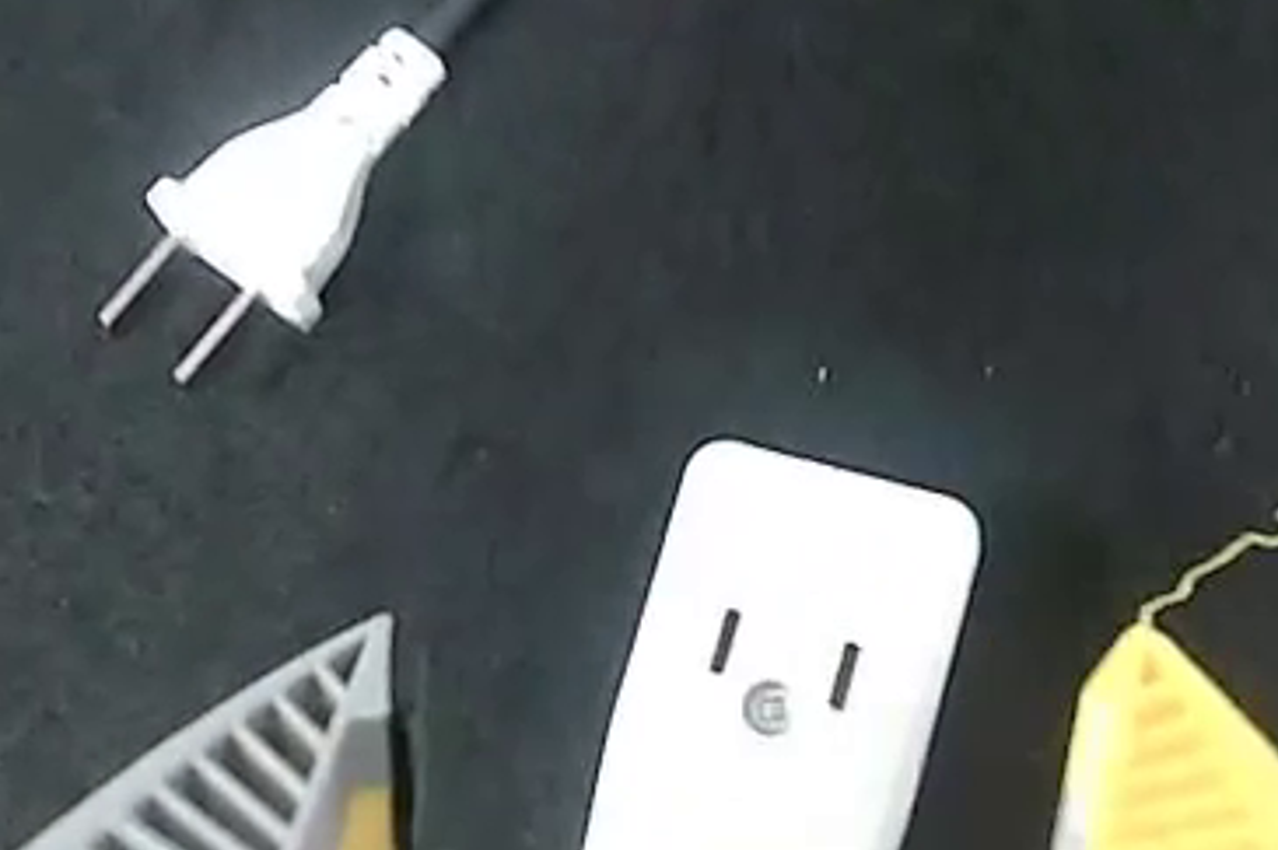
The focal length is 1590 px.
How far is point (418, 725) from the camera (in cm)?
18.6
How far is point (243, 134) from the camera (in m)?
0.22
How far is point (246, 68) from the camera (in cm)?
22.0
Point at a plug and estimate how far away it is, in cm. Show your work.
Location: (810, 589)
Opposite edges: (613, 711), (914, 791)
Apparent size = sqrt((914 - 613)**2 + (791 - 711)**2) = 311 px
Real size ~ 2.9 cm
Distance = focal length * real size / apparent size = 1590 * 2.9 / 311 = 14.8 cm
